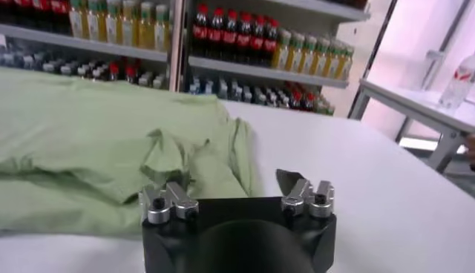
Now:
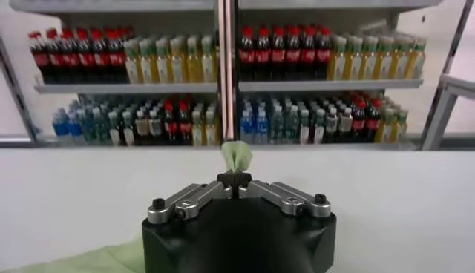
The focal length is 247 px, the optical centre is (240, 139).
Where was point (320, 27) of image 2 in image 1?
[271, 20]
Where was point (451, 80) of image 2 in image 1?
[366, 83]
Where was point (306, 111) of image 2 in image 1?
[250, 94]
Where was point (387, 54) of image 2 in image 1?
[323, 54]
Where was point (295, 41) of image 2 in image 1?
[246, 26]
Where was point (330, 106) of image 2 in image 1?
[272, 94]
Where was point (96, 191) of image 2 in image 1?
[21, 94]
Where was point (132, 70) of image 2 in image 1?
[77, 22]
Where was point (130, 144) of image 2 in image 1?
hidden
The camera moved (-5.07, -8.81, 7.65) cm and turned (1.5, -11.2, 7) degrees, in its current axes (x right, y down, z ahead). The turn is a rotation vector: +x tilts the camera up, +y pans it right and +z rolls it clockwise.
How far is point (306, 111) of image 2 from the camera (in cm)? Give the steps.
Match in image 1: (250, 94)
Lens distortion: small
With the camera's turn undone = (250, 94) rotated by (-1.5, 11.2, -7) degrees = (294, 96)
Shift in y = 96 - 111 = -15 px
Pixels from centre = 96 - 139 = -43 px
Depth = (focal length * move down - pixels from centre * move ahead) / shift = (247 * (-8.81) - (-43) * 7.65) / (-15) = (-2176.07 - (-328.95)) / (-15) = -1847.12 / (-15) = 123.1 cm
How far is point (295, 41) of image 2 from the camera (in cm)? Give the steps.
Match in image 1: (246, 26)
Lens distortion: small
With the camera's turn undone = (246, 26) rotated by (-1.5, 11.2, -7) degrees = (281, 29)
Shift in x = 281 - 295 = -14 px
Pixels from centre = 281 - 240 = 41 px
Depth = (focal length * move right - pixels from centre * move ahead) / shift = (247 * (-5.07) - 41 * 7.65) / (-14) = (-1252.29 - 313.65) / (-14) = -1565.94 / (-14) = 111.9 cm
